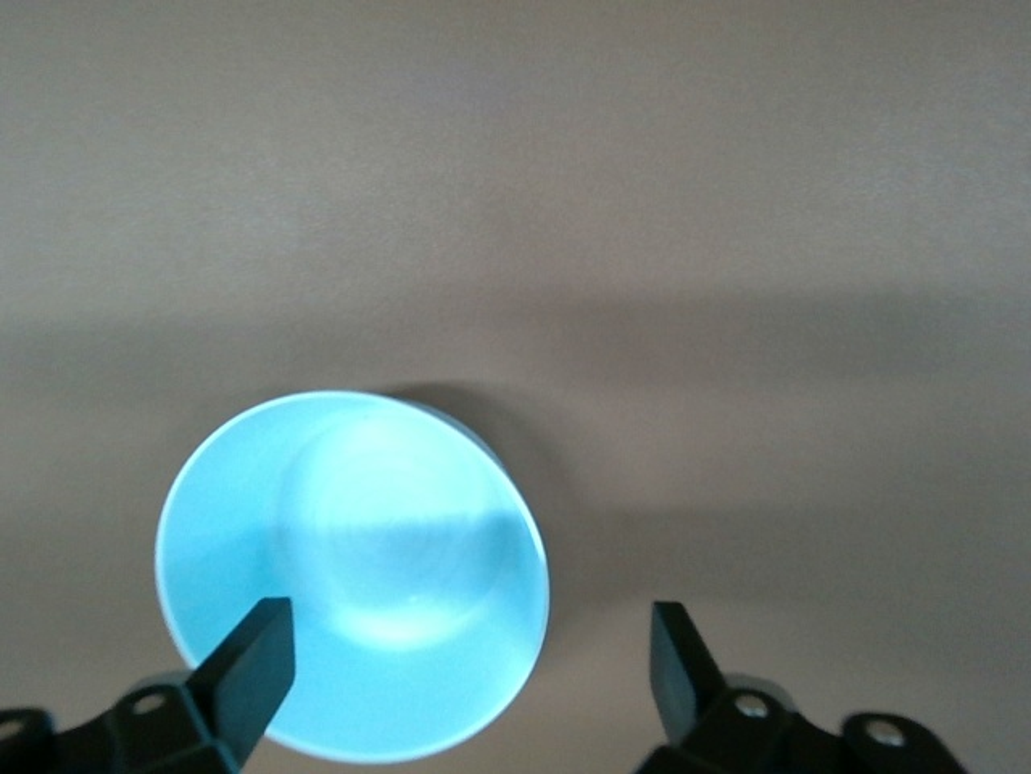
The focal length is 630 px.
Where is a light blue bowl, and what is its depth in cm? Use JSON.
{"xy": [360, 507], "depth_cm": 21.8}
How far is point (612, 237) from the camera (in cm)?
20.3
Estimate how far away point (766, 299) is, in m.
0.203
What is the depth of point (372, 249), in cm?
20.8
